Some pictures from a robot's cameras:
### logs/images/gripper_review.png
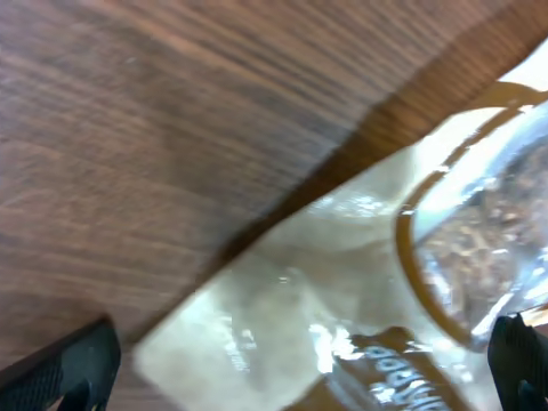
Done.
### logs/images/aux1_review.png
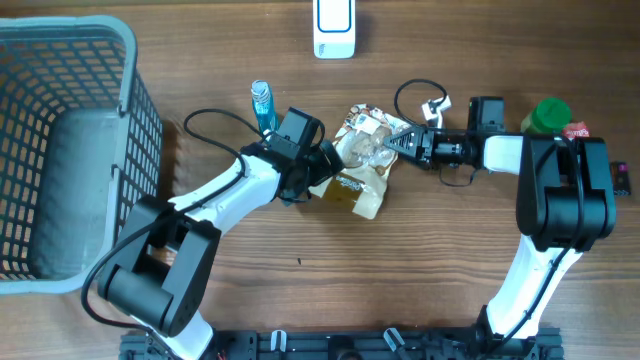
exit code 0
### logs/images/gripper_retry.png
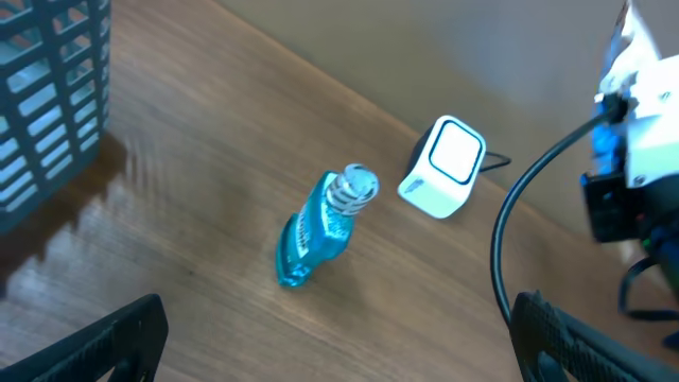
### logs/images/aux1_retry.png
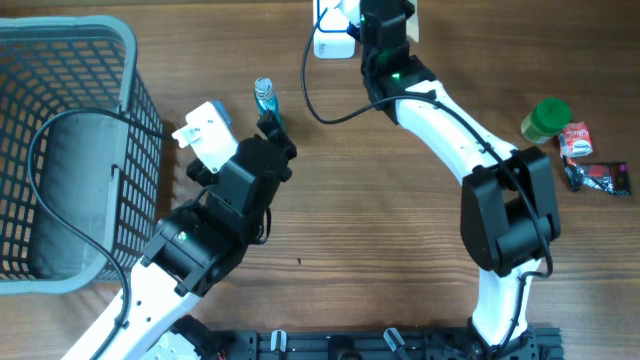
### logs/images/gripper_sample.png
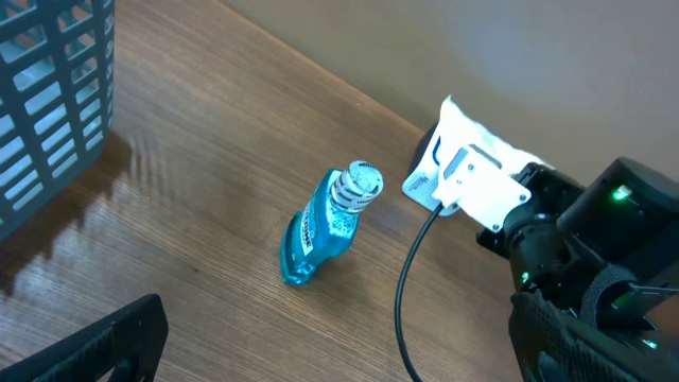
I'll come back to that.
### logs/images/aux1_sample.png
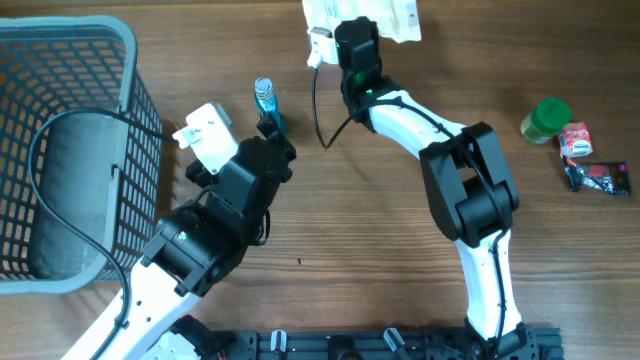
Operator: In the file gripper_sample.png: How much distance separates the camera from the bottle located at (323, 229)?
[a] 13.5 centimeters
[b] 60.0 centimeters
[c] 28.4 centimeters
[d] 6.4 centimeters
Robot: c
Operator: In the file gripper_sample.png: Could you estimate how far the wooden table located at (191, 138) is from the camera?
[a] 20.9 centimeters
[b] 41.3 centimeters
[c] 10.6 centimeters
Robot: b
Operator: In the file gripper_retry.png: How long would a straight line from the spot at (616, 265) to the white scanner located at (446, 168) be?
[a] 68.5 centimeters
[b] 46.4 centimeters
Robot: b
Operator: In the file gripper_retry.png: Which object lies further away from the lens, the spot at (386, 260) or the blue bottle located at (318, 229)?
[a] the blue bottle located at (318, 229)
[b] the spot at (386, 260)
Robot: b
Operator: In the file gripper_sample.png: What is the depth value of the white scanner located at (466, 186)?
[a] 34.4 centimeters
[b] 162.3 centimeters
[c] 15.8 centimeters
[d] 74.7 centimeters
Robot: a
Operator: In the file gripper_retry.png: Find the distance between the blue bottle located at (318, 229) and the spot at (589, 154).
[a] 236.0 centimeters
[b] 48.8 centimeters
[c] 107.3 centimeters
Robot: b
